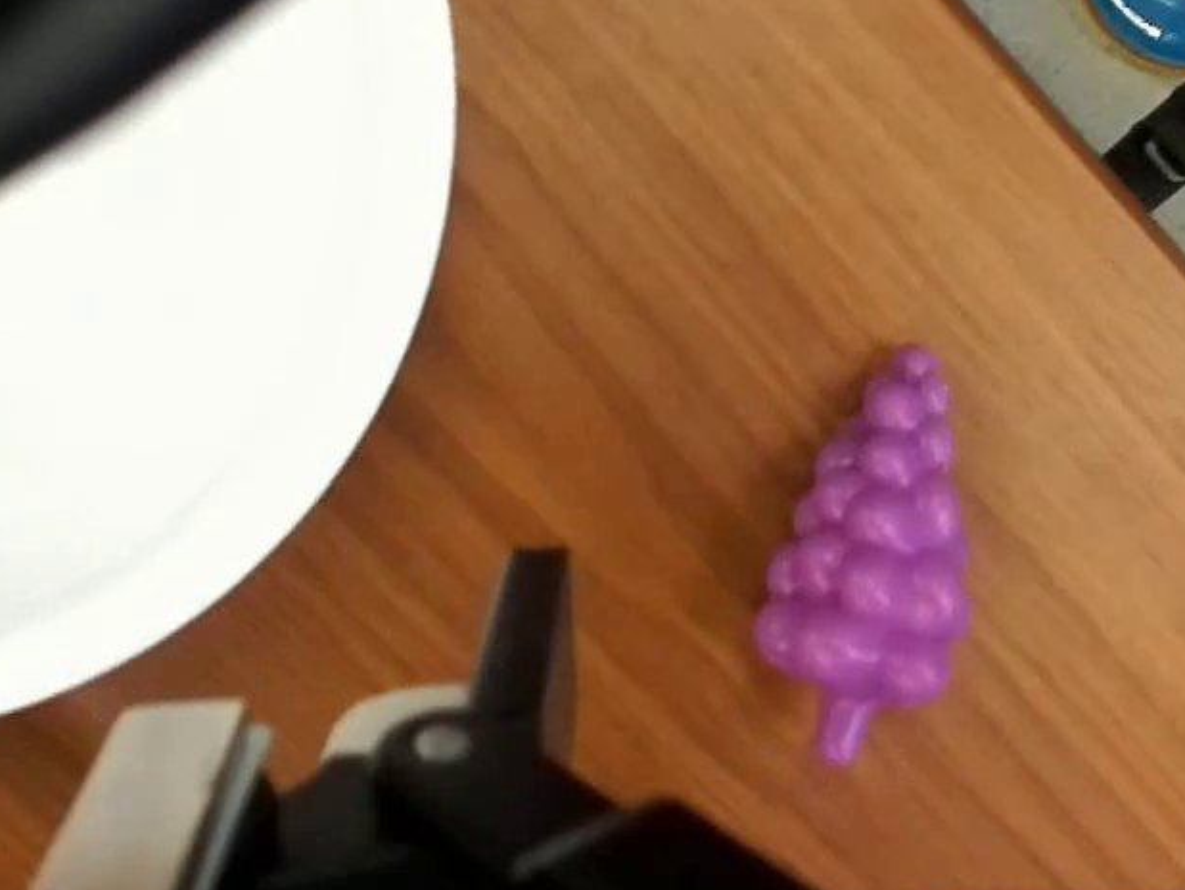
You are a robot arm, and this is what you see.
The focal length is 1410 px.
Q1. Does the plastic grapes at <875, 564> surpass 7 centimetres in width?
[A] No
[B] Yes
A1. [A]

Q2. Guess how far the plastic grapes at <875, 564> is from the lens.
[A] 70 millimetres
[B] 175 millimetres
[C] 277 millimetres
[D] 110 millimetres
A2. [C]

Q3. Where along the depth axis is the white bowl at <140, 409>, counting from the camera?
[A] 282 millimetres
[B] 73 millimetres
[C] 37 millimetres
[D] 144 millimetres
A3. [A]

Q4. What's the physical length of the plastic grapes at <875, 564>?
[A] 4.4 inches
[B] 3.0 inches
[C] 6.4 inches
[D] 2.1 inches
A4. [B]

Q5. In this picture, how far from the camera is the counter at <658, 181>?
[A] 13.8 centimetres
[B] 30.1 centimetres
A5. [B]

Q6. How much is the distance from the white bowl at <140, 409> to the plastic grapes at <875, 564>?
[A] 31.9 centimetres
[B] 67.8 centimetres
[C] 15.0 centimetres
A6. [C]

